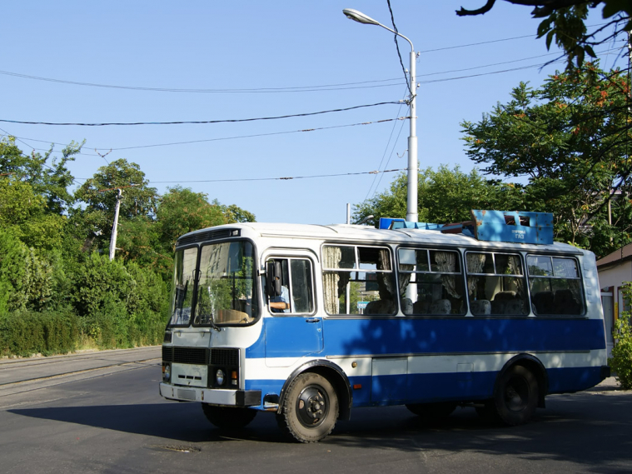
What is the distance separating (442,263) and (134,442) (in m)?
5.05

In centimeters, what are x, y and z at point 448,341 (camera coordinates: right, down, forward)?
(191, 152, 1081)

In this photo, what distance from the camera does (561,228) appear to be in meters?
31.5

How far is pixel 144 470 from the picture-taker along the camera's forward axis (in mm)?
7465

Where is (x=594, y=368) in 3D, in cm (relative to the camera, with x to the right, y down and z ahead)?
(463, 218, 1244)

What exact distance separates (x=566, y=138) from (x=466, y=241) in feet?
71.0

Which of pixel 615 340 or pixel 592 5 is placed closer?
pixel 592 5

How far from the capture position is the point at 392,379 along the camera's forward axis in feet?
33.3

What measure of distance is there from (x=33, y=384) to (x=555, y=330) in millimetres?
12235

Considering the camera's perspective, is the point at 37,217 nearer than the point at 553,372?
No

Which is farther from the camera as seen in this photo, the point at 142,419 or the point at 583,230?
the point at 583,230

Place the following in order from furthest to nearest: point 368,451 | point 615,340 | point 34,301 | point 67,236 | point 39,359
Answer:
1. point 67,236
2. point 34,301
3. point 39,359
4. point 615,340
5. point 368,451

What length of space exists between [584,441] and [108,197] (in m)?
60.4

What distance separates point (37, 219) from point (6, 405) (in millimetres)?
38137

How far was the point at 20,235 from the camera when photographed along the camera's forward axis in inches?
1817

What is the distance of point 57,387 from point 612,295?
19127 mm

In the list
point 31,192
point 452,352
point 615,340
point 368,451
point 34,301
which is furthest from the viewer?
point 31,192

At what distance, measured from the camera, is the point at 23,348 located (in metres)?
29.2

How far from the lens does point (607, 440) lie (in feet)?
32.0

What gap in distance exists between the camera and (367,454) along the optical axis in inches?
342

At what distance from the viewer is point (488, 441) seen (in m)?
9.82

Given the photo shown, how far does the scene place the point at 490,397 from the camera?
440 inches

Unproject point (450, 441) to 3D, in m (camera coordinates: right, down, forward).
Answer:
(1.77, 2.70, 9.87)
